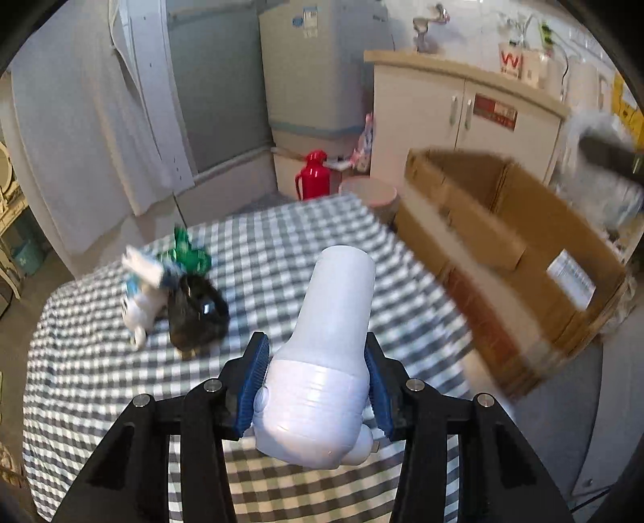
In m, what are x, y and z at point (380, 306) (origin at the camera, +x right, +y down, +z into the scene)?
(0.065, 0.029, 0.230)

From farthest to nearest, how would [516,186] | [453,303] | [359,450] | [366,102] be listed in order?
[366,102]
[516,186]
[453,303]
[359,450]

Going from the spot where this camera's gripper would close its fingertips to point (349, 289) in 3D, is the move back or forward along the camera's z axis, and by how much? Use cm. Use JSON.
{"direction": "back", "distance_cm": 2.3}

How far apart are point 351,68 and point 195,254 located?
938 mm

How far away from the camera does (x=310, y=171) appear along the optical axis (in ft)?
3.049

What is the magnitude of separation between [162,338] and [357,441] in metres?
0.219

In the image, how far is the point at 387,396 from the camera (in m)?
0.074

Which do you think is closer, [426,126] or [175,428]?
[175,428]

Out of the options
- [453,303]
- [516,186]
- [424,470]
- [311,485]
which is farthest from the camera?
[516,186]

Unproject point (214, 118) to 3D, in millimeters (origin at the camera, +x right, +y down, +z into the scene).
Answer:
(-460, -742, 928)

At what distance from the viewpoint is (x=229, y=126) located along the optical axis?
100.9 cm

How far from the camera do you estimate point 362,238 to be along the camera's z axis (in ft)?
0.960

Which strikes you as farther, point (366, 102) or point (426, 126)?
point (366, 102)

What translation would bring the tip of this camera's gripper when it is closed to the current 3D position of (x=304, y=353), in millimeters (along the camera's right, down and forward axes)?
(-3, -6, -42)

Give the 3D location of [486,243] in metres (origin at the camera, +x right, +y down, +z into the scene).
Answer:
(0.141, -0.026, 0.164)

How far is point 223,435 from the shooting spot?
63mm

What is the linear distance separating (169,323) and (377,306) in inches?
7.74

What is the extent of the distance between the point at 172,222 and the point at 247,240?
964 mm

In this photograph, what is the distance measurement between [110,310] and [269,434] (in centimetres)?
30.0

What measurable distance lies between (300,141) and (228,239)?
3.096ft

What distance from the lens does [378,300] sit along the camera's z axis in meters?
0.235

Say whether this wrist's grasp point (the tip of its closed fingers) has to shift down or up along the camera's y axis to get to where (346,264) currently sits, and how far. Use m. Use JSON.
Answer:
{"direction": "up", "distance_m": 0.040}

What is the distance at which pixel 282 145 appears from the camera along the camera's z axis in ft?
3.746

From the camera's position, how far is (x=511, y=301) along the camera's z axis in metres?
0.152

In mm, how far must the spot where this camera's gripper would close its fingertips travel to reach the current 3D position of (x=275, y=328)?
95

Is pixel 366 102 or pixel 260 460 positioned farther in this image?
pixel 366 102

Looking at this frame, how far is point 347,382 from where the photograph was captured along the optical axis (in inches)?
3.23
